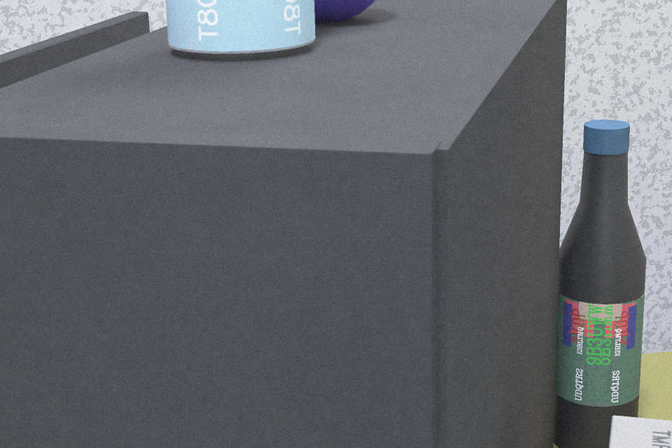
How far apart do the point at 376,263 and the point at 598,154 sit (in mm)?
460

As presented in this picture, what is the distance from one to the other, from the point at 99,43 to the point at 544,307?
32.0cm

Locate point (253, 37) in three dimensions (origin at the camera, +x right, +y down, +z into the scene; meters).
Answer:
(-0.035, -0.079, 0.520)

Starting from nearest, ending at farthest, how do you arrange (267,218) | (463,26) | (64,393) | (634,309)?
(267,218), (64,393), (463,26), (634,309)

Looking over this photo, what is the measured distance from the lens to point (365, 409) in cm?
39.1

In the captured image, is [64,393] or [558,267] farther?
[558,267]

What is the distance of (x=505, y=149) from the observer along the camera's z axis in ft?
1.657

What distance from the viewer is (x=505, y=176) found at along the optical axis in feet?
1.673

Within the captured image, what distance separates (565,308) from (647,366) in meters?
0.198

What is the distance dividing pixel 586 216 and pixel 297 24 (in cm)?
35.0

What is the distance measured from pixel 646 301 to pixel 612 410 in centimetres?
44.7

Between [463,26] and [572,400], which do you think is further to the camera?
[572,400]

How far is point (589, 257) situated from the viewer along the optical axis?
0.812 m

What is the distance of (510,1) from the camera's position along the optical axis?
697 mm

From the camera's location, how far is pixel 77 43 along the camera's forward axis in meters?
0.734

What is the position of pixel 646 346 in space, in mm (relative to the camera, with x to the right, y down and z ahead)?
(325, 129, 1279)

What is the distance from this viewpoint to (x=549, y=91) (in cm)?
68.9

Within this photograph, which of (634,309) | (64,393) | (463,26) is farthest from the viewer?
(634,309)

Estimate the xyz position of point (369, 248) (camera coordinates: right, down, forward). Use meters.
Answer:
(0.010, 0.008, 0.374)

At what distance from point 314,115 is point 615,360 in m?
0.474

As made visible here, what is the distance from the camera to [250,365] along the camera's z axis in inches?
15.62

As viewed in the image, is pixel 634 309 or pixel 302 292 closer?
pixel 302 292

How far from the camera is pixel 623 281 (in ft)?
2.664
